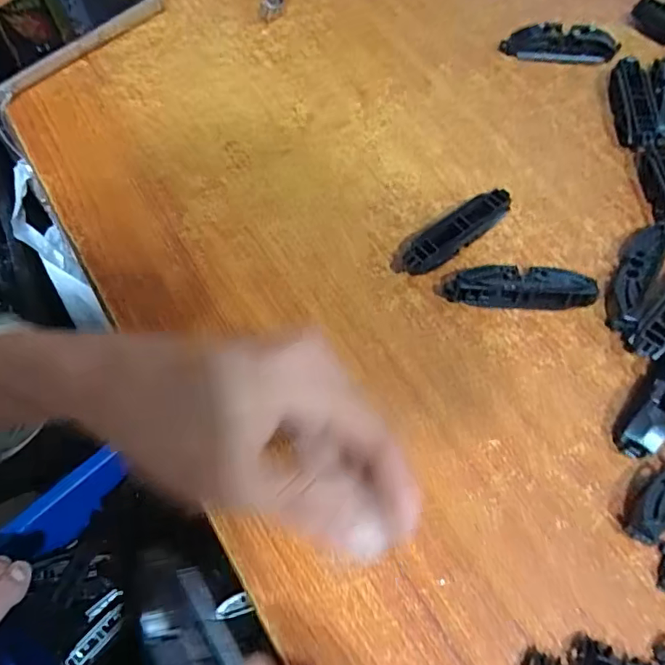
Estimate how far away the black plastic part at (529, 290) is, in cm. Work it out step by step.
Opposite edges: (440, 285), (599, 291)
Actual span: about 8.7 cm
Span in pixels = sqrt((599 - 440)^2 + (291 - 285)^2) = 159 px
Focal length: about 520 px
Depth = focal length * actual span / span in pixels = 520 * 8.7 / 159 = 28.5 cm
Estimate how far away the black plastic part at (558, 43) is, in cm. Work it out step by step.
Opposite edges: (501, 40), (619, 49)
Actual span: about 8.5 cm
Span in pixels = sqrt((619 - 501)^2 + (49 - 40)^2) = 118 px
Depth = focal length * actual span / span in pixels = 520 * 8.5 / 118 = 37.5 cm
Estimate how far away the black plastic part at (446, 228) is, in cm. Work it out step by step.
Opposite edges: (397, 270), (509, 195)
Actual span: about 7.8 cm
Span in pixels = sqrt((509 - 397)^2 + (270 - 195)^2) = 135 px
Depth = focal length * actual span / span in pixels = 520 * 7.8 / 135 = 30.0 cm
